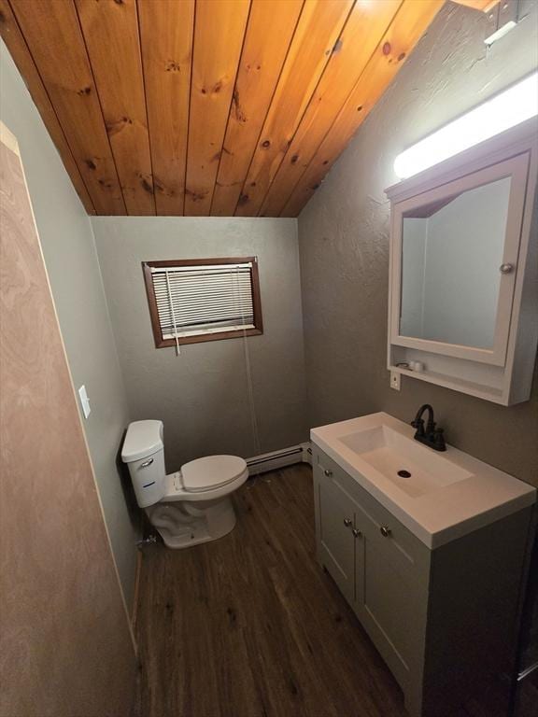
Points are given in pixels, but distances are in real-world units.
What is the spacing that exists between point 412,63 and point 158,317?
1.87 meters

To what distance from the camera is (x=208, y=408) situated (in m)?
2.29

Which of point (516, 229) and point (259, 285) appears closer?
point (516, 229)

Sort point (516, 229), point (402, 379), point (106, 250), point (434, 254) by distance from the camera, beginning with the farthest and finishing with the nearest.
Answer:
1. point (106, 250)
2. point (402, 379)
3. point (434, 254)
4. point (516, 229)

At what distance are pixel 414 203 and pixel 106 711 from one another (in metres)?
2.05

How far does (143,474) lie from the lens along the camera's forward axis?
1.58 meters

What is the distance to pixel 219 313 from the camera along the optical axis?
2.23 metres

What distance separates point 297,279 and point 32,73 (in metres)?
1.74

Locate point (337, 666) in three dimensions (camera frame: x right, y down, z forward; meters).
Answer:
(0.29, 1.30, 1.20)

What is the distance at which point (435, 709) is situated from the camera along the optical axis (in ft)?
3.21

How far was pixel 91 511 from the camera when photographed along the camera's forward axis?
3.24 feet

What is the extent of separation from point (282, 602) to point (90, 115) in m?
2.41

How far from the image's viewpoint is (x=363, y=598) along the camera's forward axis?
1.22 m

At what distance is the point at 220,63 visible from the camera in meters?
1.07

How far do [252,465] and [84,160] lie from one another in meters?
2.32

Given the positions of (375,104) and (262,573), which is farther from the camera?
(262,573)

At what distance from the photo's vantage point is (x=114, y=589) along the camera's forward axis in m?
1.10

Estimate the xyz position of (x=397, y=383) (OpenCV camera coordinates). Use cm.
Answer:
(66, 13, 147)

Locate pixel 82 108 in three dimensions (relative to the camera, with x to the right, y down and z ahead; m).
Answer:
(-0.75, -1.00, 1.14)

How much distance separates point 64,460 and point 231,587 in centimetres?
126

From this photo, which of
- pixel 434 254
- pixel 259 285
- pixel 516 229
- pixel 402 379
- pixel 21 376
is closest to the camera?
pixel 21 376

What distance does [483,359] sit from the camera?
0.97 m

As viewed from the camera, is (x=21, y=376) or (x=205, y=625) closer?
(x=21, y=376)
